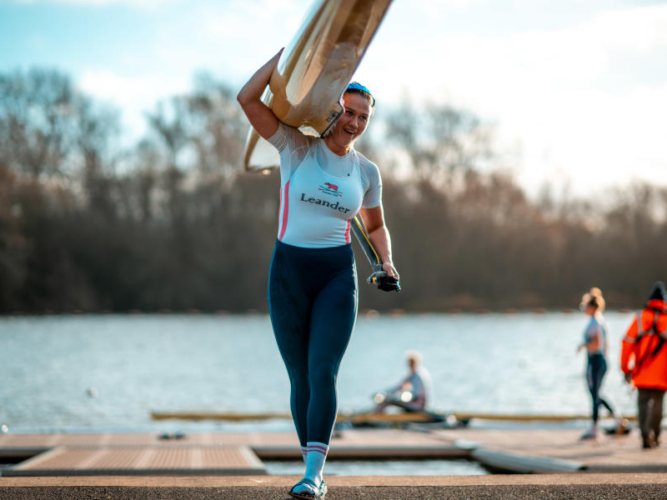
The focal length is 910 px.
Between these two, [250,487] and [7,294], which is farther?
[7,294]

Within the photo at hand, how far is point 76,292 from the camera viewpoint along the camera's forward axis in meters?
73.9

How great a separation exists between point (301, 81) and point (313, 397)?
1.70 m

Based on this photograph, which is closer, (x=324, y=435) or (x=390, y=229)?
(x=324, y=435)

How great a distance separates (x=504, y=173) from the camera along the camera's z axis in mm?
76974

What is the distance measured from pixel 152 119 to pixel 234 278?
1585 cm

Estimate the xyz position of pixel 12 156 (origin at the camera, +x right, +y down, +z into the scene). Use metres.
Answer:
(-23.39, -6.84, 66.08)

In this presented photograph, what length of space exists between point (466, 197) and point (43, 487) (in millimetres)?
76485

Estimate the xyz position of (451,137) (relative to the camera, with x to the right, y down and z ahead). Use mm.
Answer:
(9768, -9357, 75136)

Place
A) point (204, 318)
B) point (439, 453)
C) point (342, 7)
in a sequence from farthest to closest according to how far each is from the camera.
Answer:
point (204, 318)
point (439, 453)
point (342, 7)

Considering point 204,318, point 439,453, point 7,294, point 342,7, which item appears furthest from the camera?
point 204,318

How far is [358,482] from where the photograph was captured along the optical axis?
17.0 feet

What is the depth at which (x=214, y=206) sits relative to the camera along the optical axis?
76.7m

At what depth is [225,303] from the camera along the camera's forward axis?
7973cm

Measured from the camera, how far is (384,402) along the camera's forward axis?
1654 centimetres

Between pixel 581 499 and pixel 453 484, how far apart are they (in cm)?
70

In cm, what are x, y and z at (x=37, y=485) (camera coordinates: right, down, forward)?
(-160, 127, 489)

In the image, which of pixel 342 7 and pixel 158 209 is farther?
pixel 158 209

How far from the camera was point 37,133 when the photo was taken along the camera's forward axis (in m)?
67.3

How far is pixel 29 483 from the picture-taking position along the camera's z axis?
496cm

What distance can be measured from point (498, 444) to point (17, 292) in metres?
61.3

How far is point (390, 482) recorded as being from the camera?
5.14 meters

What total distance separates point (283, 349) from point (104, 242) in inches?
2834
